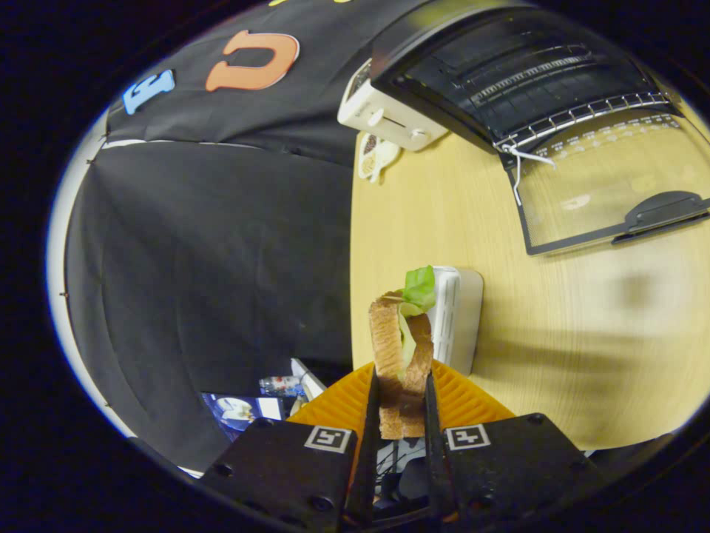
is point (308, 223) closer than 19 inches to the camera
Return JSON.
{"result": false}

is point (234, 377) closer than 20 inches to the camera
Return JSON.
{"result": false}

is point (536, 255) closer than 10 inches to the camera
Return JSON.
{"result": true}

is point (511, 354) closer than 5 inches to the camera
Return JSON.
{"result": false}

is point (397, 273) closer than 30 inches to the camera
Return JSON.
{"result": true}

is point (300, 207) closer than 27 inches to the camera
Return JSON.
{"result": false}

